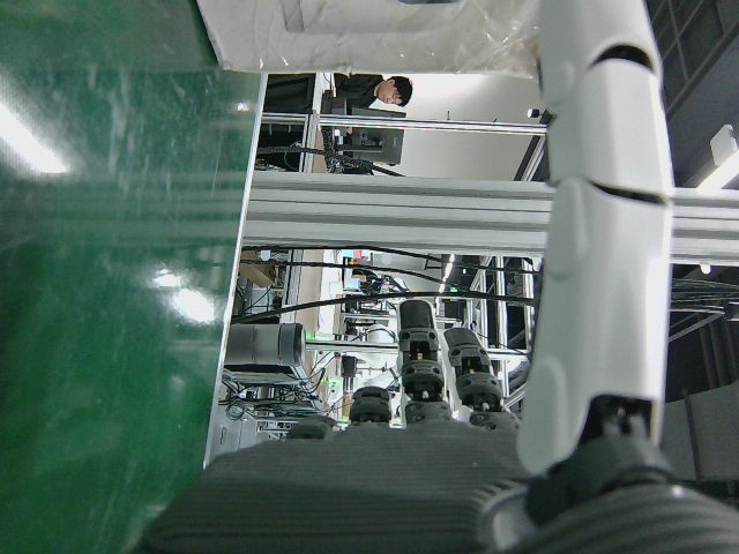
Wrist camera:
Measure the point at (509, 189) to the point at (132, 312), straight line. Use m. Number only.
0.350
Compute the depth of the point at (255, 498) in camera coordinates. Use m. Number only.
0.082
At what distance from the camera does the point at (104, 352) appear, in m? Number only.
0.148
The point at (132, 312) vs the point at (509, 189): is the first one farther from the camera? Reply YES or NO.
NO
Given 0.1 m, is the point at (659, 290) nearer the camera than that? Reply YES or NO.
YES
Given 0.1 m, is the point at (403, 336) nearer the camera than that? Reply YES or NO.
NO
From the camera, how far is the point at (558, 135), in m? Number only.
0.084
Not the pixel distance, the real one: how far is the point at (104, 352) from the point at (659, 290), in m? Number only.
0.137
